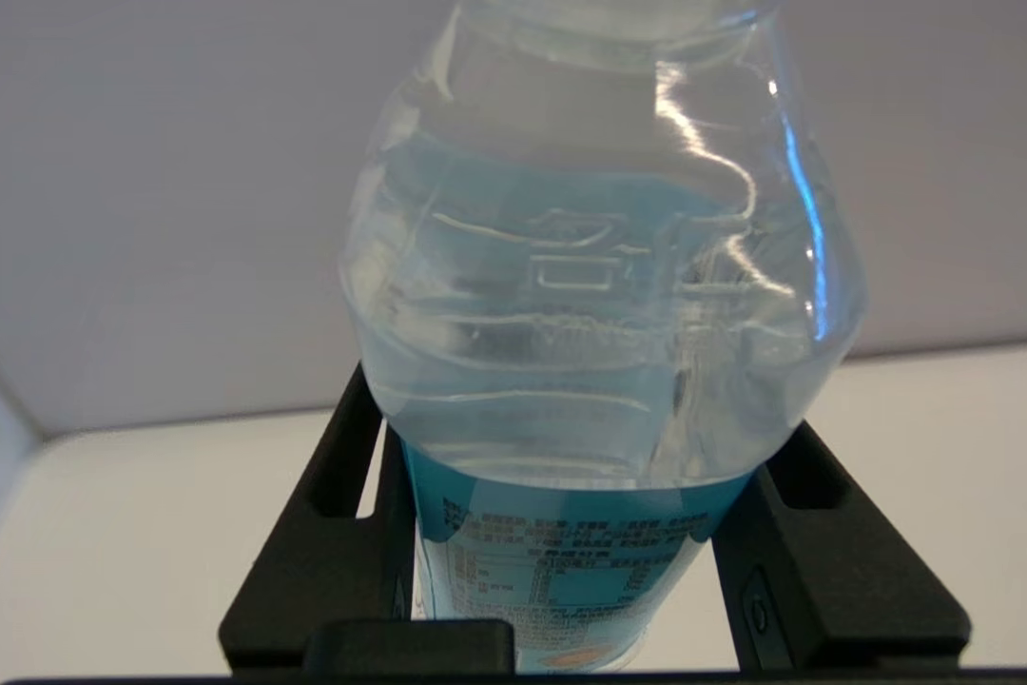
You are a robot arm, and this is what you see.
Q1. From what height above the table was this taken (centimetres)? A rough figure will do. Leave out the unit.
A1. 32

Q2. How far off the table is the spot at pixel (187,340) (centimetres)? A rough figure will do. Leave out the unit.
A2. 8

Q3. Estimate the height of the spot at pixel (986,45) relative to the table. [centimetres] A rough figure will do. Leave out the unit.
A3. 23

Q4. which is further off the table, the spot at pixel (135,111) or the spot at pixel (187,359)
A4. spot at pixel (135,111)

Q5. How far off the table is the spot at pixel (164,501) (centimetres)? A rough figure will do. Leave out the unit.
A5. 0

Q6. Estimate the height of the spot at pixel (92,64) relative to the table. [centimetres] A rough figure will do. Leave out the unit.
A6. 23

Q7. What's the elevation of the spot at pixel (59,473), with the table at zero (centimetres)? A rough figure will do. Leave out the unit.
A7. 0

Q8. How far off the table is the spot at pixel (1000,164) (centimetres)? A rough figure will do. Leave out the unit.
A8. 16

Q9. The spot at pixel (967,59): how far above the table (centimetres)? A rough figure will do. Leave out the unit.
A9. 22

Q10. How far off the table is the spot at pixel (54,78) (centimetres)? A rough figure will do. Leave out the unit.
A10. 22

